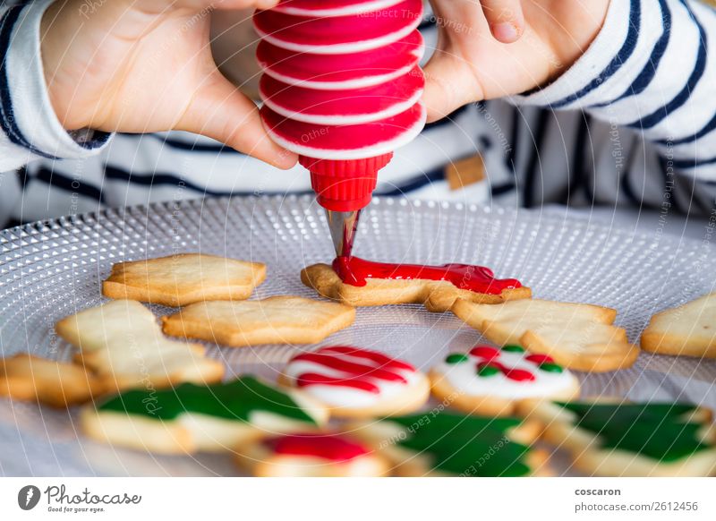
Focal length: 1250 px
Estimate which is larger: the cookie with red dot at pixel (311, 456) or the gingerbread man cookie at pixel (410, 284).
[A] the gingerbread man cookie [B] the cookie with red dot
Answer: [A]
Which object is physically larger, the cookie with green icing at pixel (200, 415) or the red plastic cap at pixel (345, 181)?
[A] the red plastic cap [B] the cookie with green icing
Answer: [B]
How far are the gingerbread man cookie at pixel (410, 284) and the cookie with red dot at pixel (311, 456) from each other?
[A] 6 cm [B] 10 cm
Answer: [B]
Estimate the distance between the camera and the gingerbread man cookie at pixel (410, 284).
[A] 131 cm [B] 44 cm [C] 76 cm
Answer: [B]
